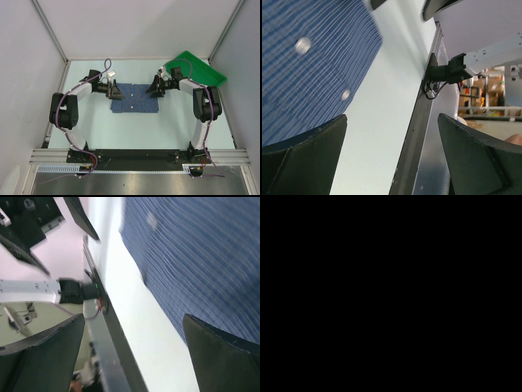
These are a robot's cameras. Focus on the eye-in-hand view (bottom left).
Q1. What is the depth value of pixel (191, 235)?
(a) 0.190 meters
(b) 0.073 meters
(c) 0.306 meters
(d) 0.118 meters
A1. a

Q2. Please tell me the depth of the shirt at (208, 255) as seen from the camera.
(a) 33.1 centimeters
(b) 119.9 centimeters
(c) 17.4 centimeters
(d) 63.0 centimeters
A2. c

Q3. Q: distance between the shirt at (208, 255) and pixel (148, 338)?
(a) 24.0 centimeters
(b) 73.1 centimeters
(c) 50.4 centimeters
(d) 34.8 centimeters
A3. a

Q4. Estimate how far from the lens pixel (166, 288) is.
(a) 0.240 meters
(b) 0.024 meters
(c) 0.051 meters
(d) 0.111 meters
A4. a

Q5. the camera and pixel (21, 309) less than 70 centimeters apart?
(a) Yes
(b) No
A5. b

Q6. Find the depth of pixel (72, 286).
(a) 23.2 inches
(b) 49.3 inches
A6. a

